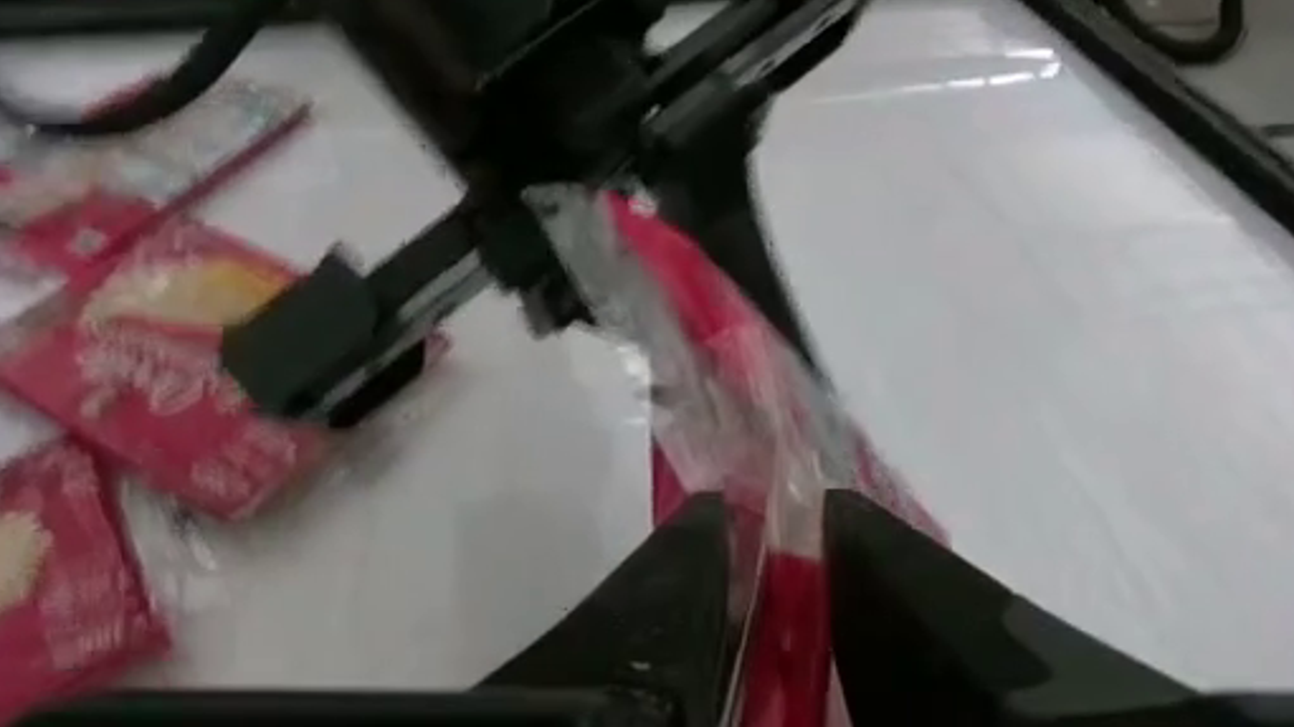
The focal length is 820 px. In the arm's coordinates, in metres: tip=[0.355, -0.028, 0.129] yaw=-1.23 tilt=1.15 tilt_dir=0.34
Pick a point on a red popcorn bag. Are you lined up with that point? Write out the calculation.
Red popcorn bag: pixel (56, 203)
Spot straight below the gripper: (771, 524)
Gap right in the picture ≈ -0.295 m
Gap up in the picture ≈ 0.249 m
Picture right, in the arm's axes = (cos(yaw), sin(yaw)) = (cos(-1.23), sin(-1.23)) = (0.334, -0.942)
Picture up, in the arm's axes = (-sin(yaw), cos(yaw)) = (0.942, 0.334)
Move = gap right × picture right + gap up × picture up = -0.295 × (0.334, -0.942) + 0.249 × (0.942, 0.334) = (0.136, 0.361) m
Target = tip + move = (0.355, -0.028) + (0.136, 0.361) = (0.491, 0.333) m
Distance to move = √(0.136² + 0.361²) = 0.386 m
Lined up (within 0.02 m)? 0.386 ≥ 0.02, so no
